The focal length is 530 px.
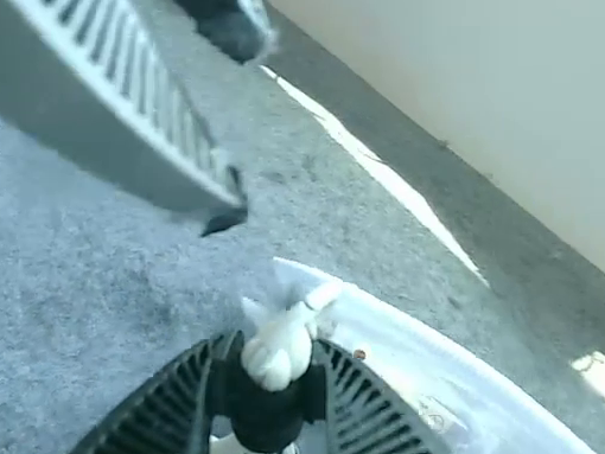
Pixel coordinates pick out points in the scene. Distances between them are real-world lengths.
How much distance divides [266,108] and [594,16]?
0.29 meters

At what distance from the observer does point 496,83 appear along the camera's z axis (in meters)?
0.53

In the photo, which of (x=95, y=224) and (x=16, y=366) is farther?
(x=95, y=224)

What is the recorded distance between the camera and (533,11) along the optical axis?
485mm

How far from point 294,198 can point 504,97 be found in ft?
0.79

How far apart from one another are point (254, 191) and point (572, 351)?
0.28 meters

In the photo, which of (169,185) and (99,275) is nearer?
(169,185)

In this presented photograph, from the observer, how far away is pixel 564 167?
0.50 metres

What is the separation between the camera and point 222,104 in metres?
0.50

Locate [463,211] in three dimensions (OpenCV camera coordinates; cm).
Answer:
(15.0, -1.4, 50.1)

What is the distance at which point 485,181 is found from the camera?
1.810 ft

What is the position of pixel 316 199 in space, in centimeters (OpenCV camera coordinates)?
(1.1, -2.3, 44.6)

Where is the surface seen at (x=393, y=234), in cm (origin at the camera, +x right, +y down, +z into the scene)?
(7.5, 0.6, 44.5)

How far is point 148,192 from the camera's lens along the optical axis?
0.09m

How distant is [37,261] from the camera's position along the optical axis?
0.32m

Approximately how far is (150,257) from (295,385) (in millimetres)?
252

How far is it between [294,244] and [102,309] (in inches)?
5.74

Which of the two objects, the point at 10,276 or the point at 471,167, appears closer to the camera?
the point at 10,276

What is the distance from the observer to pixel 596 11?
0.45 metres

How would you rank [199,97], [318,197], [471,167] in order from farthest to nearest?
[471,167] → [199,97] → [318,197]

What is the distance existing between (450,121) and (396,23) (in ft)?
0.41

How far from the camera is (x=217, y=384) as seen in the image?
0.372ft

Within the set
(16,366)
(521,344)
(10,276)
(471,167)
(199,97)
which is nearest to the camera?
(16,366)
